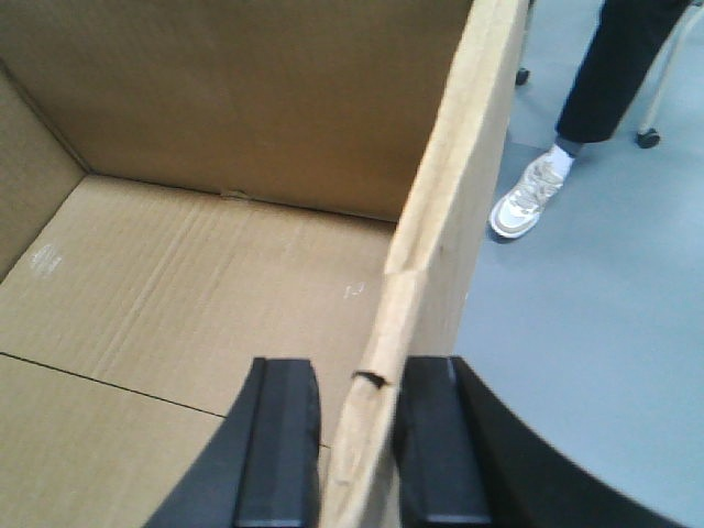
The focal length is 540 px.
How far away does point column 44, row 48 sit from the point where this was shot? 31.4 cm
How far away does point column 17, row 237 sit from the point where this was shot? 38.0 cm
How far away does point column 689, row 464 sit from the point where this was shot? 99.1 cm
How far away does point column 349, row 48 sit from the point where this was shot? 25.2 cm
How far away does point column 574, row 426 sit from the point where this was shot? 100.9 cm
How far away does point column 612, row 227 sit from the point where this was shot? 106.5 cm
